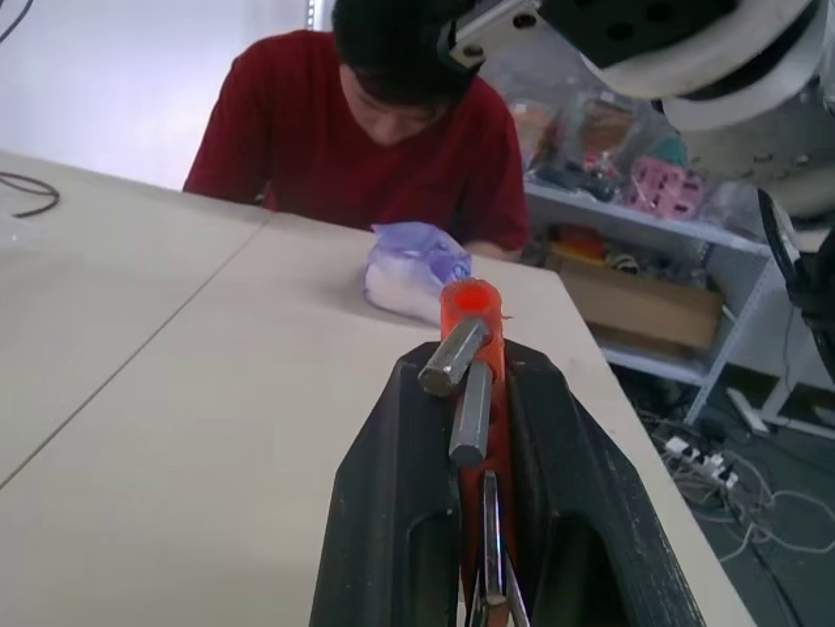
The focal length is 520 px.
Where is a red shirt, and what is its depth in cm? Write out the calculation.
Pixel: (359, 131)
Endpoints: (216, 103), (521, 169)
Size in the image = sqrt((521 - 216)^2 + (169 - 103)^2) = 312 px
Actual size: about 50.0 cm
Depth = focal length * actual size / size in the image = 520 * 50.0 / 312 = 83.3 cm
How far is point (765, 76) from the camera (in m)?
0.144
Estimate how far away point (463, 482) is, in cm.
7.1
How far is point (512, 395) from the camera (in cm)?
7.5
